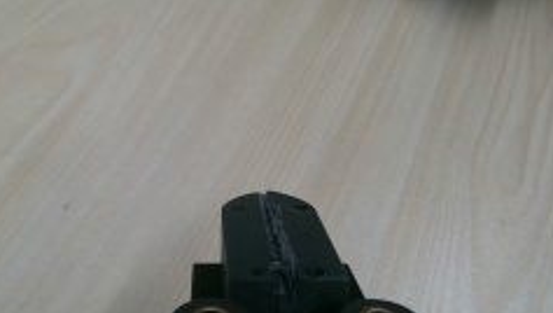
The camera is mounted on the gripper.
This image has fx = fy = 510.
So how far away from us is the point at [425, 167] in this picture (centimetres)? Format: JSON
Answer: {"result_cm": 19.2}
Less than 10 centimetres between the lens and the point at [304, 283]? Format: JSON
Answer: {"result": true}
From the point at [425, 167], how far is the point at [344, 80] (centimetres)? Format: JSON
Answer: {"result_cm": 4.8}
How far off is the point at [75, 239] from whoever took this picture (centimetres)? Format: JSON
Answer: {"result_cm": 14.8}
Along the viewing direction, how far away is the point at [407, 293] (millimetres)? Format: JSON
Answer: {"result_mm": 161}
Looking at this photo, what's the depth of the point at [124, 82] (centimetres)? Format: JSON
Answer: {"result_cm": 18.7}
